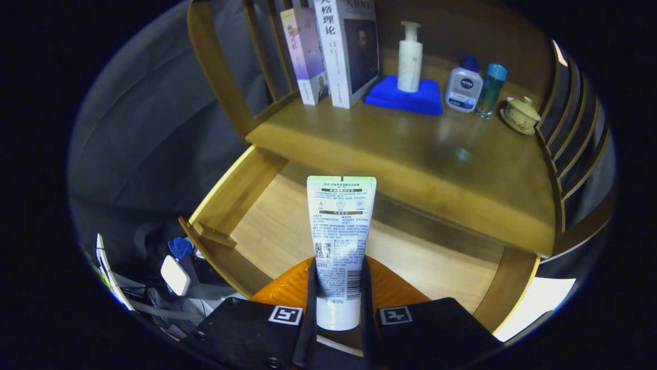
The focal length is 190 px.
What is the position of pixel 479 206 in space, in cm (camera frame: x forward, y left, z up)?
(16.4, -17.2, -2.8)

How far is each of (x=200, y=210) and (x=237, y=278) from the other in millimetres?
148

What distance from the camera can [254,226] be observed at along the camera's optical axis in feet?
1.110

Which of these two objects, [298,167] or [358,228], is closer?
[358,228]

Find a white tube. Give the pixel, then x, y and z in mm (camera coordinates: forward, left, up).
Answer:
[339, 246], at (113, -6, -44)

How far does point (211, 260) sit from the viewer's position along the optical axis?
194mm

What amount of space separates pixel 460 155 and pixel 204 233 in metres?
0.413

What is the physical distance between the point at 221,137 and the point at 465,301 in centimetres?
105.3

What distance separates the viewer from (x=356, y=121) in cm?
28.4

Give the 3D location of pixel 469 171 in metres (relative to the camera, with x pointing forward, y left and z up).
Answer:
(0.193, -0.180, 0.020)

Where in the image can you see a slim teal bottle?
[491,90]

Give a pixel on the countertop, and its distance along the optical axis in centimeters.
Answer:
(408, 154), 22.7 centimeters

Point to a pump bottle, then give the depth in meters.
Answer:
(410, 56), 0.229 meters

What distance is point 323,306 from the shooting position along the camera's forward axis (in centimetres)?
11.5

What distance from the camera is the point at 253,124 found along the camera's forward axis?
1.031ft

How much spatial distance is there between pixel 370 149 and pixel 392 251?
180 mm

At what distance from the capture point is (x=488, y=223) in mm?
149

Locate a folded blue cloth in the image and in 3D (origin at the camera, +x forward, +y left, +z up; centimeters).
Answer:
[405,99], at (27.1, -12.8, 16.8)

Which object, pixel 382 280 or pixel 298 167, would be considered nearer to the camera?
pixel 382 280

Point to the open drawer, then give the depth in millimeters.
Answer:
[425,258], 243 millimeters

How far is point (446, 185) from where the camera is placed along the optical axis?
0.624 feet

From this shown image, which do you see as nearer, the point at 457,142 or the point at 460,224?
the point at 460,224

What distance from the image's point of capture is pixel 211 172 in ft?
2.754
